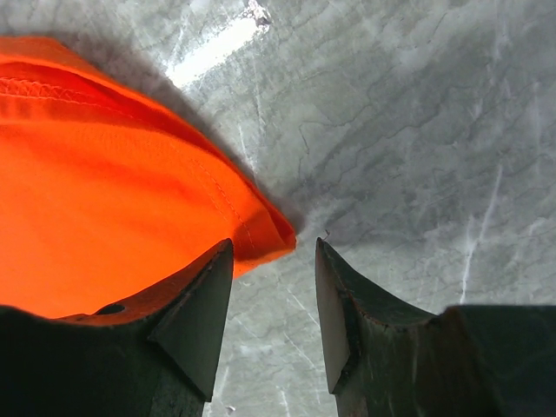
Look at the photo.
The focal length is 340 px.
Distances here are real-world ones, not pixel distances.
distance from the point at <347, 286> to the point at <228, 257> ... 6.1 centimeters.
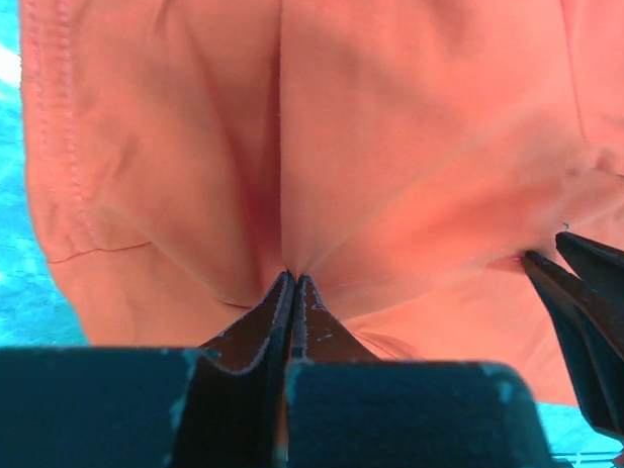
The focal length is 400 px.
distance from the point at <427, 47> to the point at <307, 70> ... 4.8 centimeters.
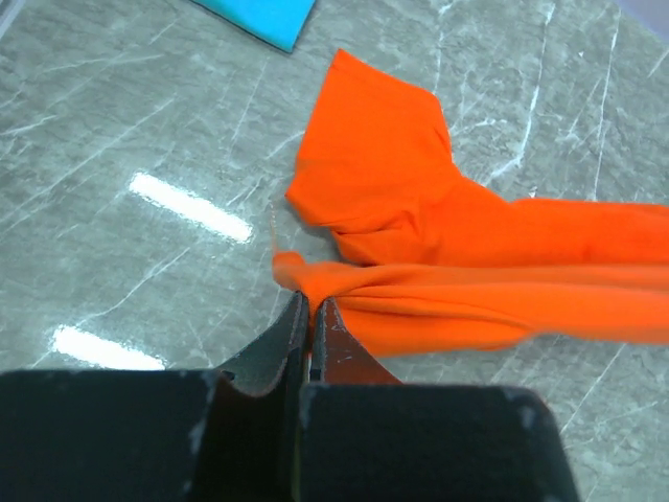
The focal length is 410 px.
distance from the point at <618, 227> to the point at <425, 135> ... 22.6 centimeters.
